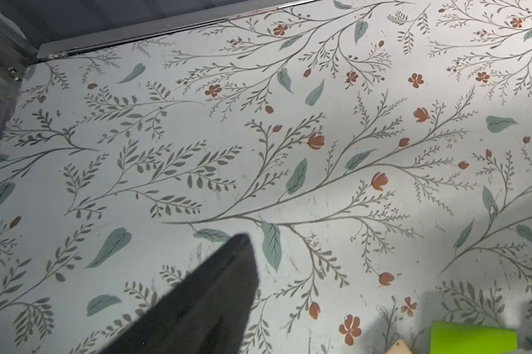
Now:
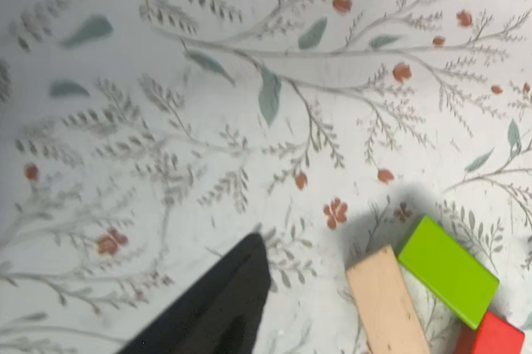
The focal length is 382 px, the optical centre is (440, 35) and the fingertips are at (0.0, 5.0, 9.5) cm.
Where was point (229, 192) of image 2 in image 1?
[254, 344]
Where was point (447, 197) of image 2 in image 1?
[444, 277]
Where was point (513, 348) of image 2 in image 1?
out of view
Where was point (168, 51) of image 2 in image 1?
[180, 237]
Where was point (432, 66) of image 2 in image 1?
[403, 166]
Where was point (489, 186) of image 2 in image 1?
[478, 253]
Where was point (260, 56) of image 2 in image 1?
[257, 212]
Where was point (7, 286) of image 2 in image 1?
out of view
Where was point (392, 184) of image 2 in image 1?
[393, 284]
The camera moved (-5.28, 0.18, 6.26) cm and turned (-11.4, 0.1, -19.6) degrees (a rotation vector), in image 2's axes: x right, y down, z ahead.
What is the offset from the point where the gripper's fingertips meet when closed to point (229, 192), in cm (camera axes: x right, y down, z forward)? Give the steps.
In image 1: (254, 344)
Lens distortion: small, but non-square pixels can throw off triangulation
Depth ≈ 24.4 cm
Right of the camera ≈ -13.5 cm
Down from the camera ≈ 9.4 cm
From the fingertips = (right, down, depth) - fingertips = (-13.5, 9.4, 24.4) - (0.0, 5.0, 9.5) = (-13.5, 4.4, 14.9) cm
Between the fingers? no
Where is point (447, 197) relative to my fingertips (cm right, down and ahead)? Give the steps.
In image 1: (444, 277)
Lens distortion: small, but non-square pixels can throw off triangulation
Depth ≈ 27.3 cm
Right of the camera ≈ 0.5 cm
Down from the camera ≈ 10.8 cm
From the fingertips = (right, down, depth) - fingertips = (0.5, 10.8, 27.3) - (0.0, 5.0, 9.5) = (0.5, 5.8, 17.8) cm
Between the fingers? no
